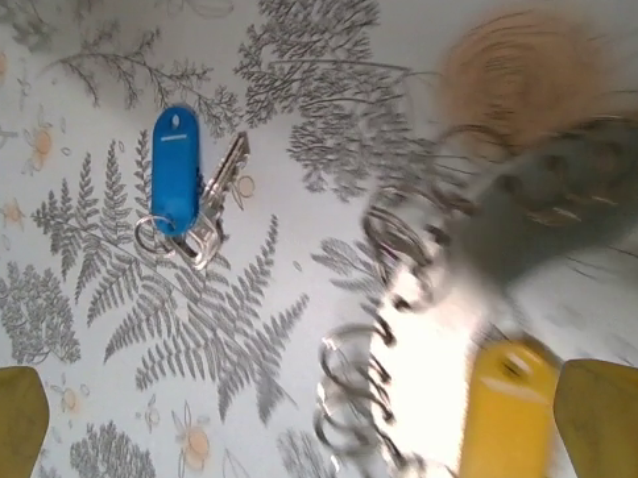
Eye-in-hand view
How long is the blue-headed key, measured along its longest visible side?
Approximately 5.0cm
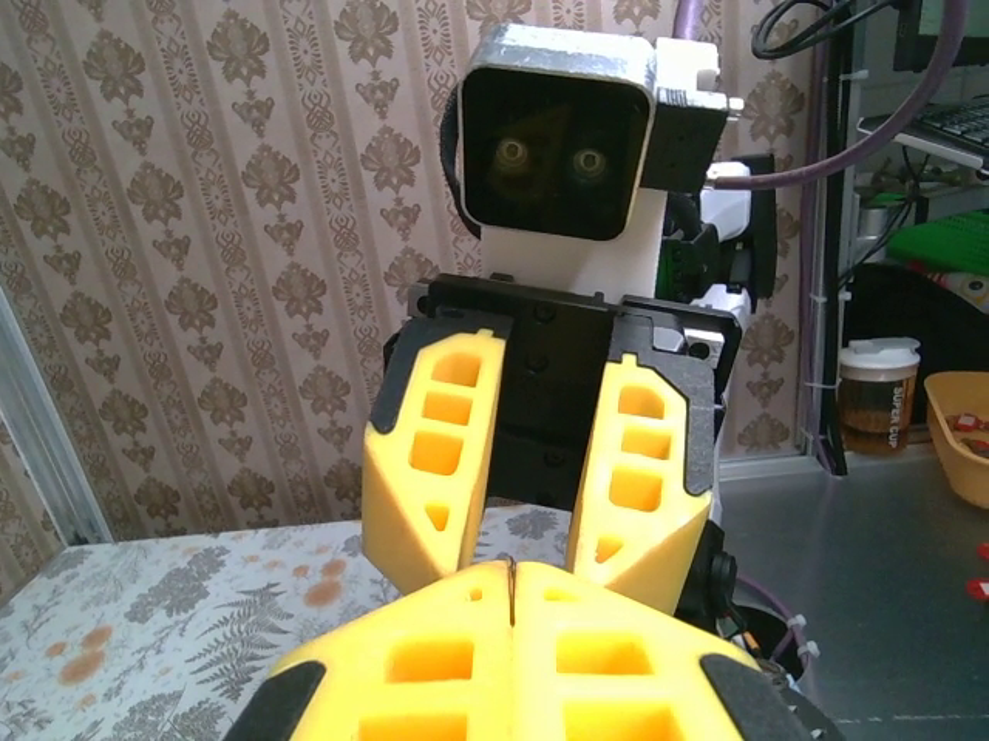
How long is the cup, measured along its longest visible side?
Approximately 14.4cm
